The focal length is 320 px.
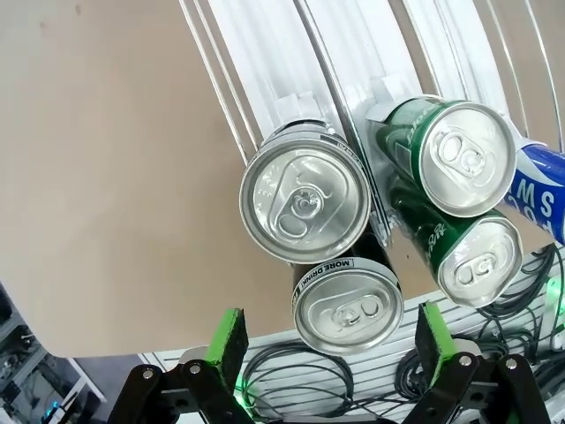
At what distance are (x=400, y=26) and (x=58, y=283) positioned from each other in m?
0.486

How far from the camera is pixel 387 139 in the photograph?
0.176 meters

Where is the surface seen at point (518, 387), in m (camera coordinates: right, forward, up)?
(0.073, 0.068, -0.053)

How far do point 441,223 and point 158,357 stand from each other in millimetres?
617

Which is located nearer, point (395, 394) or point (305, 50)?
point (305, 50)

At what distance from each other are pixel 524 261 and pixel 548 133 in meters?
0.282

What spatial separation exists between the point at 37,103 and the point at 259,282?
0.320m

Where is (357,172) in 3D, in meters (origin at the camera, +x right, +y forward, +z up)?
(0.029, 0.122, 0.017)

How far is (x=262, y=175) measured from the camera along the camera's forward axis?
0.129 m

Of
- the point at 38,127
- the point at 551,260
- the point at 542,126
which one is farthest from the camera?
the point at 551,260

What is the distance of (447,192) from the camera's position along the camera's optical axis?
0.412 feet

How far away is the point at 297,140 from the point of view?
0.399ft

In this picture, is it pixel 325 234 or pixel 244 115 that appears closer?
pixel 325 234

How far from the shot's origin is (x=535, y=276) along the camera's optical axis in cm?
42.8

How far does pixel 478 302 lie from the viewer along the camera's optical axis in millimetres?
144

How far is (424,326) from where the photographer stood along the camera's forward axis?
4.74 inches

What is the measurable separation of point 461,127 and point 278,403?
63.2 centimetres

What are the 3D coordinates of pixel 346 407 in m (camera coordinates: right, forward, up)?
(0.133, 0.569, -0.395)

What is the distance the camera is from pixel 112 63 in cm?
25.0

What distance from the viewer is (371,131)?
235 millimetres

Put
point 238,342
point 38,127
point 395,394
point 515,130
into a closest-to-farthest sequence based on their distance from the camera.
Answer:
point 238,342, point 515,130, point 38,127, point 395,394

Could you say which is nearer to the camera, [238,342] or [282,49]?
[238,342]

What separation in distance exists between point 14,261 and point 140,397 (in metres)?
0.447
